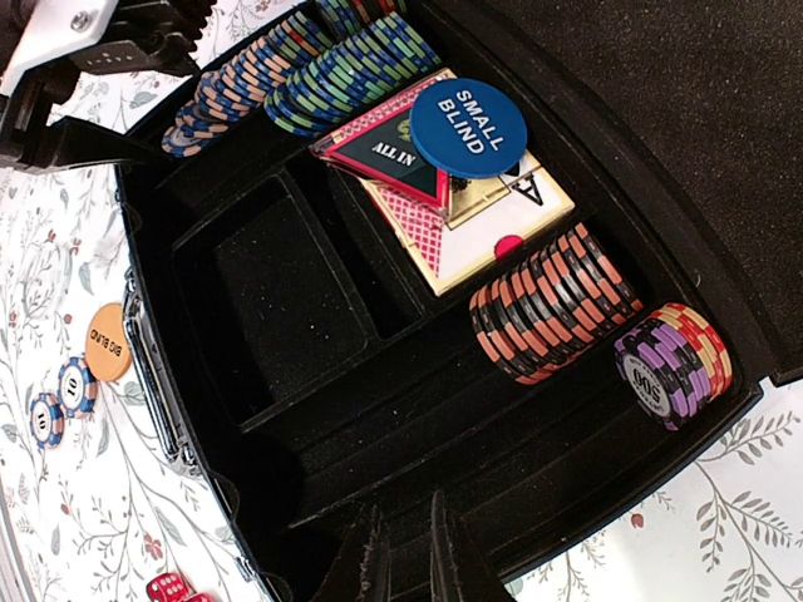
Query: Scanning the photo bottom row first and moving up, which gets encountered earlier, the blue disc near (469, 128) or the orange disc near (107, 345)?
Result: The orange disc.
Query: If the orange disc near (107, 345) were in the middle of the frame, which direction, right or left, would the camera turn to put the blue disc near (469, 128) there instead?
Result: Right.
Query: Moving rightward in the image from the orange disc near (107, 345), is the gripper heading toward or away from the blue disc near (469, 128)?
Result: Toward.
